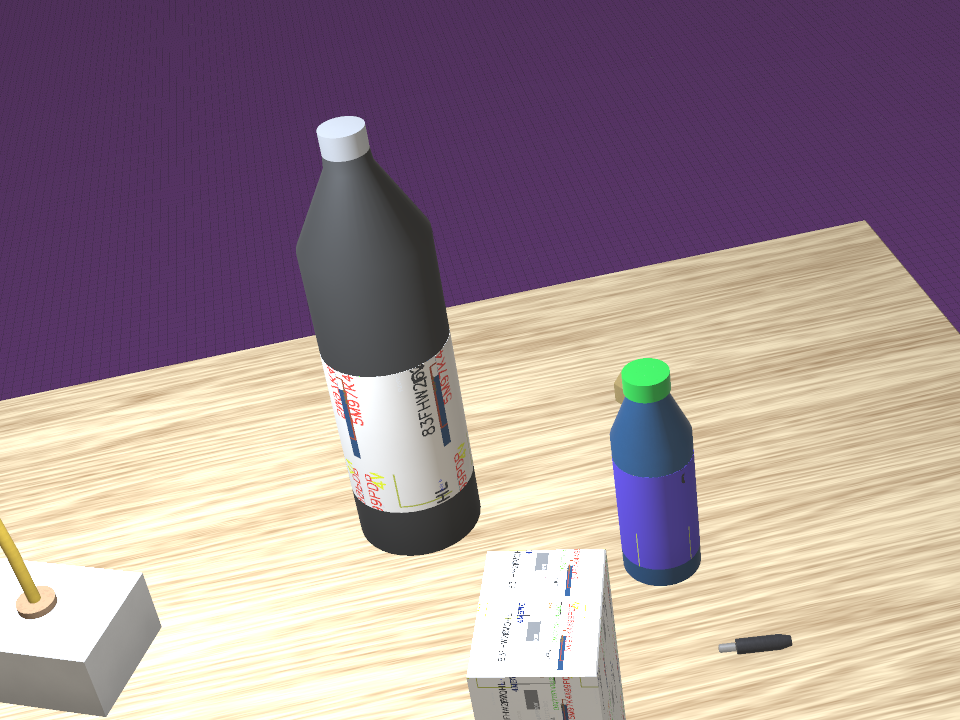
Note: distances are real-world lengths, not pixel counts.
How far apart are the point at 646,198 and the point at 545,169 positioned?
0.30m

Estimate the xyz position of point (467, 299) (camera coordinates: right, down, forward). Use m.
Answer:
(-0.026, -0.125, 3.074)

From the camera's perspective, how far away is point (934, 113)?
3470 millimetres

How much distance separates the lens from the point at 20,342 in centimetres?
317.5

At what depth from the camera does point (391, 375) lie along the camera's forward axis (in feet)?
3.13

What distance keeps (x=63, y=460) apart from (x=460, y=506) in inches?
14.11

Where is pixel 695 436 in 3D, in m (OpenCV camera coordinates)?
(0.161, 0.057, 1.108)

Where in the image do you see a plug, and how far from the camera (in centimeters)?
[757, 644], 91.8 centimeters

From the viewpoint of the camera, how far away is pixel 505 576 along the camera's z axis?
784 mm

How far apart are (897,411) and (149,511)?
566 mm

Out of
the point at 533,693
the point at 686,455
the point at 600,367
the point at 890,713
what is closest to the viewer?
the point at 533,693

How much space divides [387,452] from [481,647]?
267mm

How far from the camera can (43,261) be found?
11.365 feet

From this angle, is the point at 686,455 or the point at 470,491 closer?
the point at 686,455

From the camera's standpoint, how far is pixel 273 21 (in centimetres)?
454.7

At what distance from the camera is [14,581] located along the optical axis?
3.256 feet

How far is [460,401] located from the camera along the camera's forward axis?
1012 millimetres

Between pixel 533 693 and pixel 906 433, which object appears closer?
pixel 533 693
